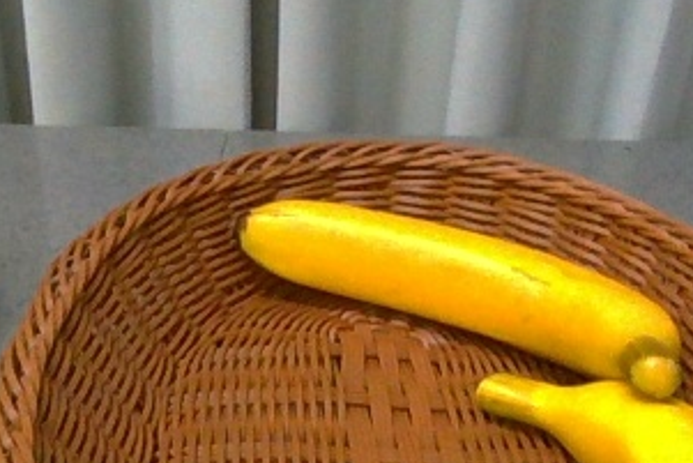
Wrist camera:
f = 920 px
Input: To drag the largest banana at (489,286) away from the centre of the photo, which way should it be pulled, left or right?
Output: right
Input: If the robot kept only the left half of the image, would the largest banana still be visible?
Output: no
